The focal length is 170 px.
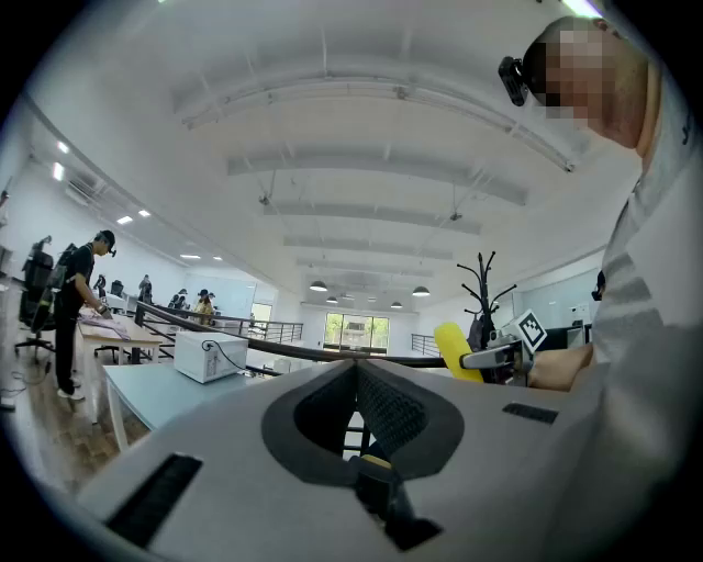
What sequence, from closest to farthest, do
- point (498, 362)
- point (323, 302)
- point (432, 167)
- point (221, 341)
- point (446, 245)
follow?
point (498, 362) → point (221, 341) → point (432, 167) → point (446, 245) → point (323, 302)

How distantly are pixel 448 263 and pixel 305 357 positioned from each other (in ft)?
18.20

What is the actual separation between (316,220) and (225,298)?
453.6cm

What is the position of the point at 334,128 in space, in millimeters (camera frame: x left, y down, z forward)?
(258, -2105, 1853)

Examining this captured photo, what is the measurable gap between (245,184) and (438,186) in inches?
146.82

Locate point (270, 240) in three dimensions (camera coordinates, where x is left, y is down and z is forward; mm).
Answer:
(2416, -1115, 4538)

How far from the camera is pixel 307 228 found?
4.46 m

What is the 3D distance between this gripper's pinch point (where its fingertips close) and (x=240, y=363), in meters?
1.29

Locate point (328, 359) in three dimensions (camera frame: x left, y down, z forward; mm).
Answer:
(164, 556, 1066)

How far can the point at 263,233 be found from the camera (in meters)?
4.08

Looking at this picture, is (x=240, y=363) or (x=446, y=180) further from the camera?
(x=446, y=180)

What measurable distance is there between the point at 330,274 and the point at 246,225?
382.5 cm

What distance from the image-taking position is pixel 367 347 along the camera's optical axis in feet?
22.75

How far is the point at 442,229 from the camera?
3.83 m

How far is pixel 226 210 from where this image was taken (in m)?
2.62

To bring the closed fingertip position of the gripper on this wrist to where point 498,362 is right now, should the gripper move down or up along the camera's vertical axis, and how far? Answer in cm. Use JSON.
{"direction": "down", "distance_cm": 6.6}

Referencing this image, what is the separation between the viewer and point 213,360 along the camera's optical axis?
2.400 ft

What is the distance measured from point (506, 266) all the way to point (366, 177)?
4.02m

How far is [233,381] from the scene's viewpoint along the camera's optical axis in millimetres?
809

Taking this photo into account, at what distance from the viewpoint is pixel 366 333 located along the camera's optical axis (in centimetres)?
710.7

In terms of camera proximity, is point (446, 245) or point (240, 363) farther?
point (446, 245)

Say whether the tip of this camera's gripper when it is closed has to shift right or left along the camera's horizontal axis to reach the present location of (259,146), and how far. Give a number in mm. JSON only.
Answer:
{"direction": "left", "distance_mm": 1458}

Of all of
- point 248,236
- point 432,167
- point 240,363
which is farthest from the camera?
point 248,236

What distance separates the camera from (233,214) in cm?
283.1

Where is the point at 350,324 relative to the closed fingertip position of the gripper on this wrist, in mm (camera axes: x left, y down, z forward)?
(93, 1965, 7040)

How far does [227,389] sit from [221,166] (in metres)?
3.42

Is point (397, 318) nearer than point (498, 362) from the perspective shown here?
No
